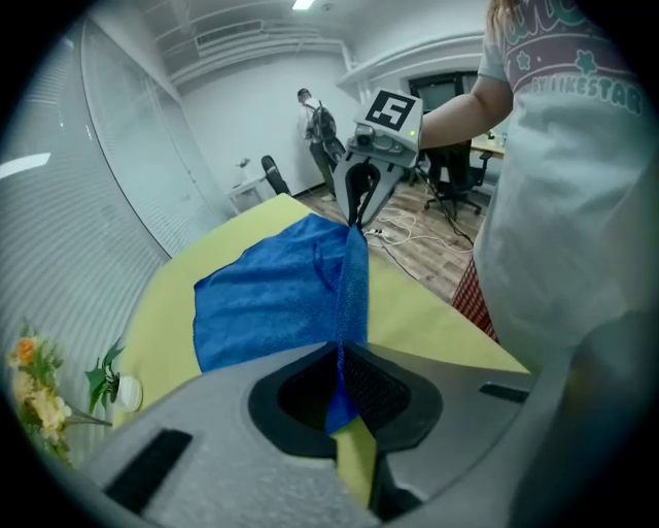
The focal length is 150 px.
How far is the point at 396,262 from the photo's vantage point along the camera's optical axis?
1.210 m

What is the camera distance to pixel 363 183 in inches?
9.41

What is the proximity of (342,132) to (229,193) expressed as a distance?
7.695 feet

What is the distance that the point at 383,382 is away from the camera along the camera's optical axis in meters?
0.063

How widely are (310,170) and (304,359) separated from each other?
3.217m

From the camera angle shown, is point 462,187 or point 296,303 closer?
point 296,303

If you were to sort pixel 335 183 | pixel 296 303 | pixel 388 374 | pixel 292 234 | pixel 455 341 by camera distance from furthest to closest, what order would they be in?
pixel 292 234, pixel 335 183, pixel 296 303, pixel 455 341, pixel 388 374

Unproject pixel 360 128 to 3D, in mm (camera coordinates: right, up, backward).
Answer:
(34, 180, -166)

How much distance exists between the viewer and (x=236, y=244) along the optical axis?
1.046 ft

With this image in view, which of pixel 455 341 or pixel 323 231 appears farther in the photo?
pixel 323 231

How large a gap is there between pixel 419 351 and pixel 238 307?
0.203 meters

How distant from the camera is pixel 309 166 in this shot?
2.633 m

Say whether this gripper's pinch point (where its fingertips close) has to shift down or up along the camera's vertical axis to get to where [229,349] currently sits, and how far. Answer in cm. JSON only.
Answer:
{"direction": "down", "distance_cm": 4.1}

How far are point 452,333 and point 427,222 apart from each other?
169.3 centimetres

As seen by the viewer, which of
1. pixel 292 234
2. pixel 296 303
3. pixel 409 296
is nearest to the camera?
pixel 409 296

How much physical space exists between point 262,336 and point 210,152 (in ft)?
9.781

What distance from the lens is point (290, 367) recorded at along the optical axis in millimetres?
69

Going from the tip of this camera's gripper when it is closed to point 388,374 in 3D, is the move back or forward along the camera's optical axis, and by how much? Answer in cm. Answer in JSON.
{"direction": "back", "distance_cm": 4.8}

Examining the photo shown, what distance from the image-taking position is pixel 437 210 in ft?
5.147

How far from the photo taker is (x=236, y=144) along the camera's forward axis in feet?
6.032

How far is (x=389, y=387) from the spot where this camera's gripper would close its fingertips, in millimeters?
54

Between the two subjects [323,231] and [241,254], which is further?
[241,254]

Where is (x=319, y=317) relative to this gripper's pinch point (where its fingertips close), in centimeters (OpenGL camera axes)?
(-2.3, 0.2, -3.7)

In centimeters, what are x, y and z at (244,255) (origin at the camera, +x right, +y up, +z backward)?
(-16.9, 1.7, -26.5)

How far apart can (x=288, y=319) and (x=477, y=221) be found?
6.532 ft

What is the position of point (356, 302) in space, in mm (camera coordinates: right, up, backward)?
(20, -36, -141)

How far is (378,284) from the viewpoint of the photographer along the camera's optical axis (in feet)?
0.515
